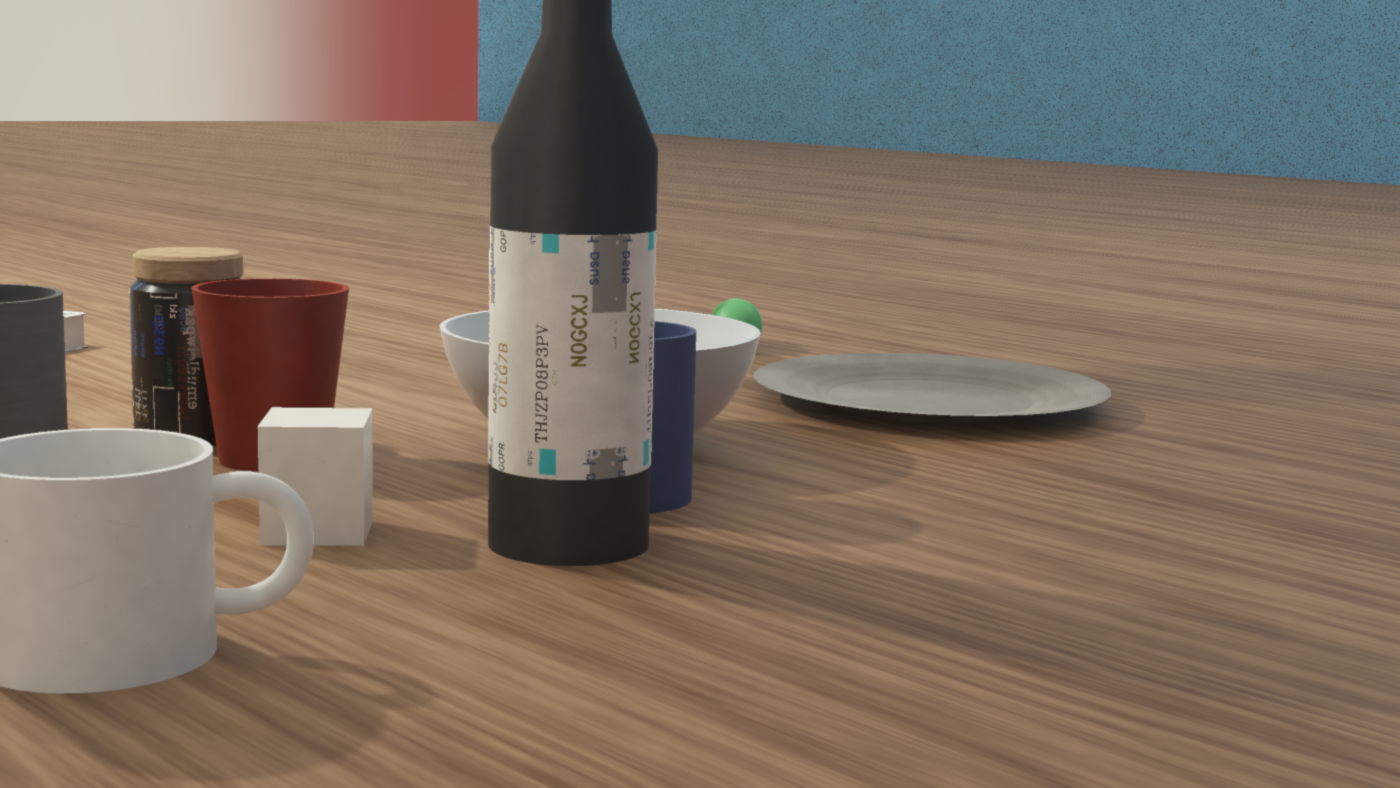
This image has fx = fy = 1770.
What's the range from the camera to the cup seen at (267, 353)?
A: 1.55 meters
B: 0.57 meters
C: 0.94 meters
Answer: C
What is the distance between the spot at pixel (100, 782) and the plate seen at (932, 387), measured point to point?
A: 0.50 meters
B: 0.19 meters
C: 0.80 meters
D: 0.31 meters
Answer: C
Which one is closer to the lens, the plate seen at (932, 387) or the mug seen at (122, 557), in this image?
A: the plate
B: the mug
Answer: B
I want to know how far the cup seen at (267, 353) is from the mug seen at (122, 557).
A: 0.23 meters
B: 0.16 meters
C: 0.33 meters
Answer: C
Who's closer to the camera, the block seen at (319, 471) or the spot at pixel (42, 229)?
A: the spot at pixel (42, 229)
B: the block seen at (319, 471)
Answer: B
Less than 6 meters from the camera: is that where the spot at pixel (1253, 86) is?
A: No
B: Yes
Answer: B
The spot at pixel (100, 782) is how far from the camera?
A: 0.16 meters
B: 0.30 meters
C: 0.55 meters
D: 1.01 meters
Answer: C
